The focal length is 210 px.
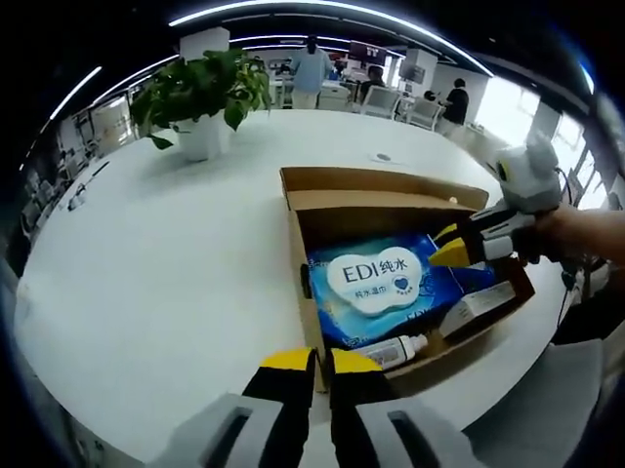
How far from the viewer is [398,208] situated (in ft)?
0.694

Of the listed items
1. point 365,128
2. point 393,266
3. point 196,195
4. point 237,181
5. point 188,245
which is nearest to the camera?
point 393,266

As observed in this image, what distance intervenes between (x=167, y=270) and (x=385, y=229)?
294 millimetres

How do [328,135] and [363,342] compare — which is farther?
[328,135]

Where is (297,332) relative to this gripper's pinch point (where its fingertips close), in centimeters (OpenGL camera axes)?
(-2.4, -3.3, -8.1)

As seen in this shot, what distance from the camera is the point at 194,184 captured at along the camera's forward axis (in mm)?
355

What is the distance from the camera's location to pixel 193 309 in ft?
0.663

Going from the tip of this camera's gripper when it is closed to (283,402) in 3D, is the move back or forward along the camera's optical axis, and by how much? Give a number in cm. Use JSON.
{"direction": "back", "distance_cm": 6.7}

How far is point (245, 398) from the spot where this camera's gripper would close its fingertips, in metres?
0.075

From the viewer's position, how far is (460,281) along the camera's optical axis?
0.677ft

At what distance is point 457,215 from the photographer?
9.46 inches

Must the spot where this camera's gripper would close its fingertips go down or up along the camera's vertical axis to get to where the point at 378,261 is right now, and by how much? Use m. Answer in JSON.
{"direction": "up", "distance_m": 0.042}

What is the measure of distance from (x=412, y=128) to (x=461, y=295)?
1.057 metres

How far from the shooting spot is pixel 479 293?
0.584 feet

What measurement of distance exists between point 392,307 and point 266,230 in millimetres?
201

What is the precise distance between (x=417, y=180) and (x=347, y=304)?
313mm

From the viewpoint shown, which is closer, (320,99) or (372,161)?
(372,161)

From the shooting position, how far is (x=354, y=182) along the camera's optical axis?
0.340 metres

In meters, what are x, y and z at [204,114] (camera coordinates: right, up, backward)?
(-0.257, 0.305, -0.317)

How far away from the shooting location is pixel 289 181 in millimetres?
315

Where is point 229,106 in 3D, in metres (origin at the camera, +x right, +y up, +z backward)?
(-0.181, 0.290, -0.297)

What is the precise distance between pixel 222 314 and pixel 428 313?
223 millimetres

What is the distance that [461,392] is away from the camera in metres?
0.163

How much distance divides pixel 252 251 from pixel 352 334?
16.9 cm

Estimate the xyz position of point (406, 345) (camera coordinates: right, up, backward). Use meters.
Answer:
(0.082, -0.089, -0.173)

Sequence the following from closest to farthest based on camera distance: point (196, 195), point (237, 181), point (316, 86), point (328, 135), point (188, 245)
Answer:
point (188, 245) → point (196, 195) → point (237, 181) → point (328, 135) → point (316, 86)

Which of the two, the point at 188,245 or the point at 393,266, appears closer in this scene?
the point at 393,266
